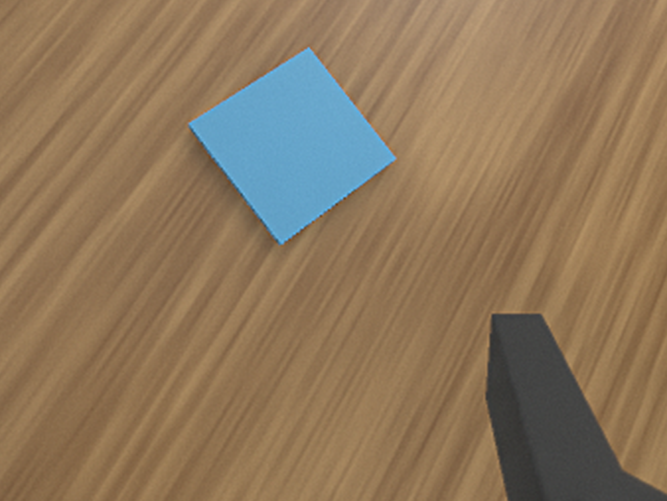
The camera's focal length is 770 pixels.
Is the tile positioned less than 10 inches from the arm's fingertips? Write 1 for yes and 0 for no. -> 1
